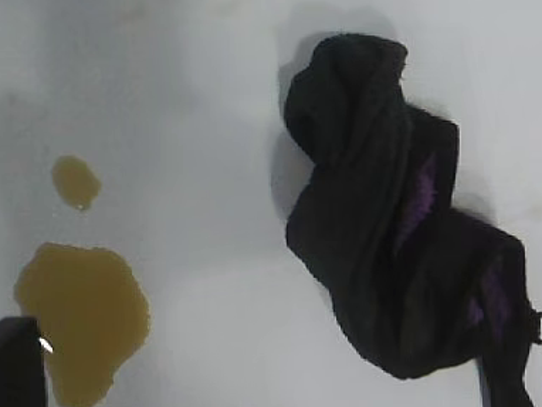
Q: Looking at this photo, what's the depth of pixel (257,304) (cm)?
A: about 27.8 centimeters
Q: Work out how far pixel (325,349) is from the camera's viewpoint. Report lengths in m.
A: about 0.272 meters
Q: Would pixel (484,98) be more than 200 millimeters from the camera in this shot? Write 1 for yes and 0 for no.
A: 1
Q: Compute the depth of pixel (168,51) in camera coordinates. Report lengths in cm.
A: about 27.7 centimeters
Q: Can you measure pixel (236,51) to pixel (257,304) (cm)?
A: about 9.6 centimeters
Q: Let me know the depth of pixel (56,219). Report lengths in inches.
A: about 11.8 inches
